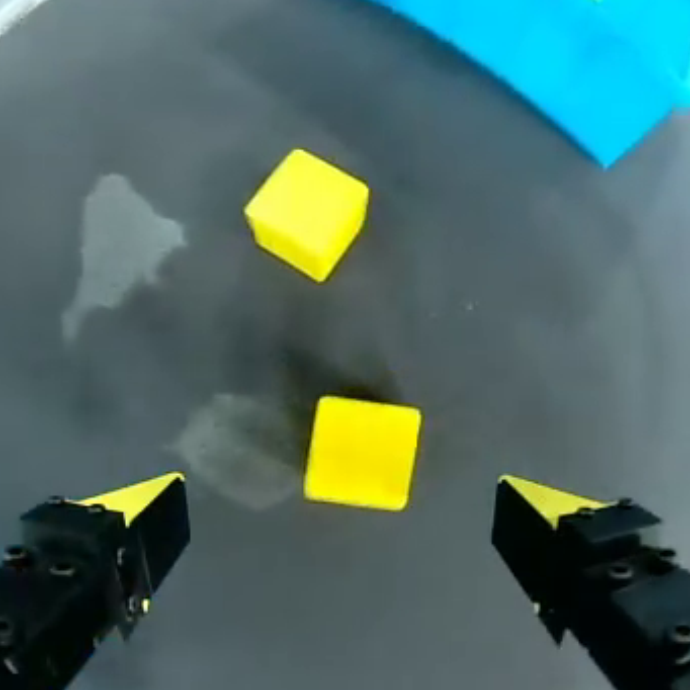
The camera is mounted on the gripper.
The width of the yellow cube at <363, 440> is 31 millimetres.
